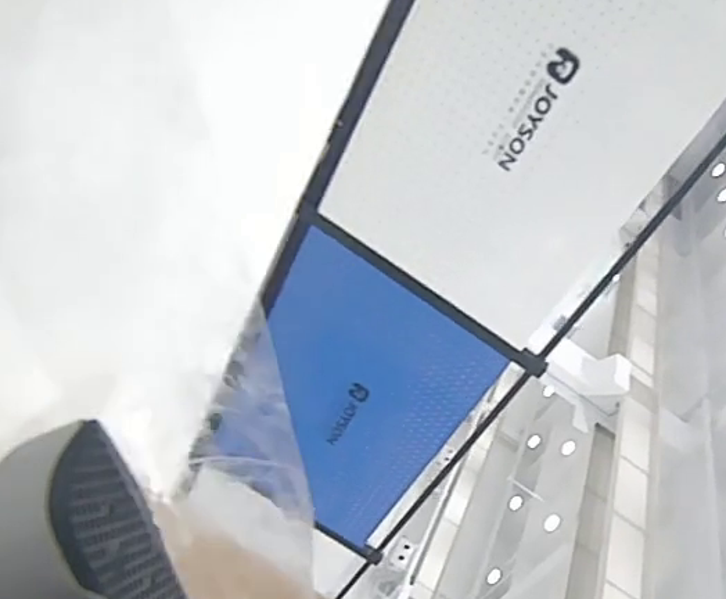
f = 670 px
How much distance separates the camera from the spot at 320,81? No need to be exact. From the viewpoint of this photo, the spot at 320,81 is 0.3 meters away.
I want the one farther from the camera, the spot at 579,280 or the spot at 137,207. When the spot at 579,280 and the spot at 137,207 are compared by camera distance, the farther is the spot at 579,280.
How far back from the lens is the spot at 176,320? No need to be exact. Measured from the camera, the spot at 176,320 is 0.3 meters away.
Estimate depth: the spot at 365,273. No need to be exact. From where the picture was taken, the spot at 365,273 is about 2.7 meters away.
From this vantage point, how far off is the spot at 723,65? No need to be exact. The distance from the camera to the spot at 723,65 is 2.0 meters.
